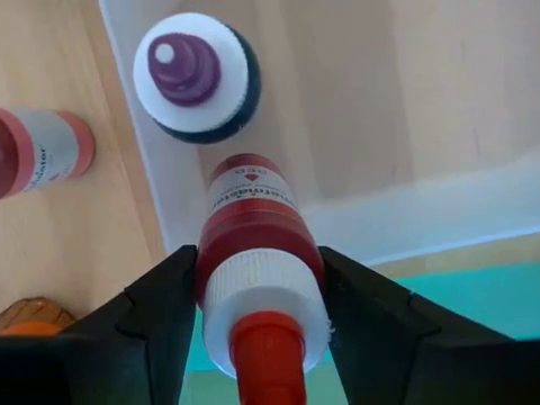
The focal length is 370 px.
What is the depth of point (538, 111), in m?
0.170
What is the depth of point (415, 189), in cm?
18.1
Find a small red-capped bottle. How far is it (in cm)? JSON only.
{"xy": [260, 264], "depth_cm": 7.9}
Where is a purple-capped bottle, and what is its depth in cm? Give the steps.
Position in the image: (197, 77)
Edge pixels: (149, 30), (244, 124)
Span in the image = √((244 - 149)² + (124 - 30)²) = 134 px
Physical span ≈ 3.1 cm
Depth = focal length × physical span / span in the image = 370 × 3.1 / 134 = 8.6 cm
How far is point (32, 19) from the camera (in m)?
0.177
